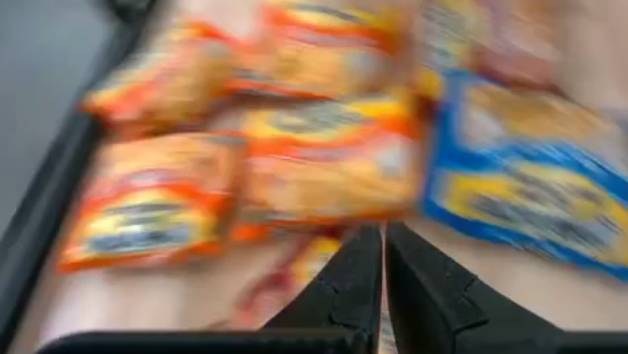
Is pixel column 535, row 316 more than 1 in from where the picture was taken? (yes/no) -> yes
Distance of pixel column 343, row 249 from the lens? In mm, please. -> ~87 mm
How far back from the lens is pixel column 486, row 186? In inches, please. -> ~10.8 in
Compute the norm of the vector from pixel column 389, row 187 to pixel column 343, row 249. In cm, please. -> ~20.9 cm
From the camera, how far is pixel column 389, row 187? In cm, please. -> ~29.2 cm
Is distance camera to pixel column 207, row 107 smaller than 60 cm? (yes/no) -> yes
